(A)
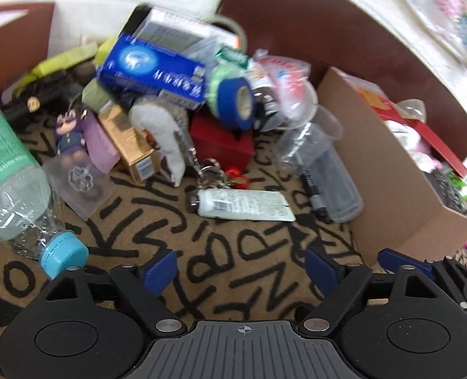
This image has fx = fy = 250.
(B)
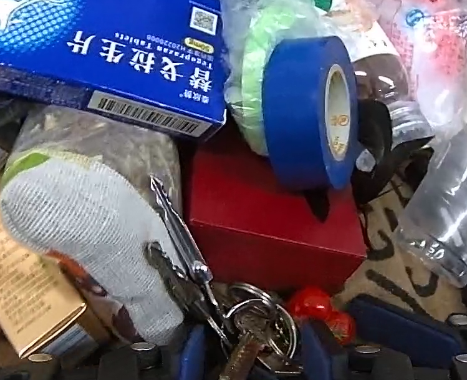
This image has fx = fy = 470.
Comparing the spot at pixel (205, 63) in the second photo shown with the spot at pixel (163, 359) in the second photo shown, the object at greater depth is the spot at pixel (205, 63) in the second photo shown.
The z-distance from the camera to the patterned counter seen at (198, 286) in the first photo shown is 17.5 cm.
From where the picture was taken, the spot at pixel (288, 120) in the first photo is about 29.7 cm away.
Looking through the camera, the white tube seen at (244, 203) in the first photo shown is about 23.3 cm away.
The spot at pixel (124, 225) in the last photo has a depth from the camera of 12.3 cm.
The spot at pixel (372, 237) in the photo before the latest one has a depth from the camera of 25.1 cm.
